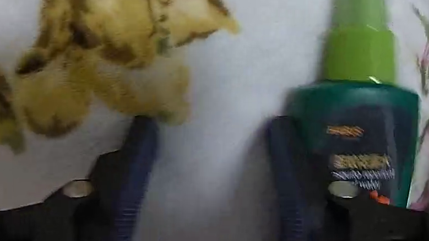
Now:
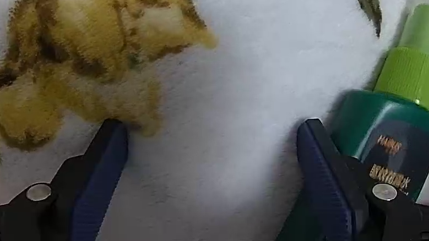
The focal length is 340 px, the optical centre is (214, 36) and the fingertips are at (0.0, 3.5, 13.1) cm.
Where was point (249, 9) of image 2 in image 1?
out of view
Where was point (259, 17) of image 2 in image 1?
[277, 6]
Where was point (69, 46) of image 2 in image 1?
[100, 32]
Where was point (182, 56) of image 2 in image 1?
[209, 41]
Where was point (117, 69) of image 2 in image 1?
[146, 54]
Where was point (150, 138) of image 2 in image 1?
[179, 126]
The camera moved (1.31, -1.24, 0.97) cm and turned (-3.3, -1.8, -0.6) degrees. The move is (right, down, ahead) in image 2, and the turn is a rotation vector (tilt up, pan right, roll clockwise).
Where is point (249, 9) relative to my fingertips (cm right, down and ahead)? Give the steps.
Match in image 1: out of view, so can't triangulate
Depth ≈ 12.4 cm
Right of the camera = (x - centre x) · depth / focal length = (249 - 214) · 12.4 / 340 = 1.3 cm
Down from the camera = (y - centre y) · depth / focal length = (9 - 36) · 12.4 / 340 = -1.0 cm
From the fingertips = (right, down, depth) - fingertips = (1.3, -1.0, 12.4) - (0.0, 3.5, 13.1) = (1.3, -4.5, -0.7) cm
Would closing now pinch that exact spot? no
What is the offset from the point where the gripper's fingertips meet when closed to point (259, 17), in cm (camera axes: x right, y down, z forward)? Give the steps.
Match in image 1: (277, 6)
Lens distortion: small
Without the rotation = (277, 6) rotated by (3.3, 1.8, 0.6) degrees = (289, -13)
Shift in x = 289 - 259 = 30 px
Pixels from centre = 289 - 214 = 75 px
Depth = (focal length · move right - pixels from centre · move ahead) / shift = (340 · 1.31 - 75 · 0.97) / 30 = (445.4 - 72.75) / 30 = 372.65 / 30 = 12.4 cm
Right of the camera = (x - centre x) · depth / focal length = (259 - 214) · 12.4 / 340 = 1.6 cm
Down from the camera = (y - centre y) · depth / focal length = (17 - 36) · 12.4 / 340 = -0.7 cm
From the fingertips = (right, down, depth) - fingertips = (1.6, -0.7, 12.4) - (0.0, 3.5, 13.1) = (1.6, -4.2, -0.7) cm
Would closing now pinch that exact spot? no
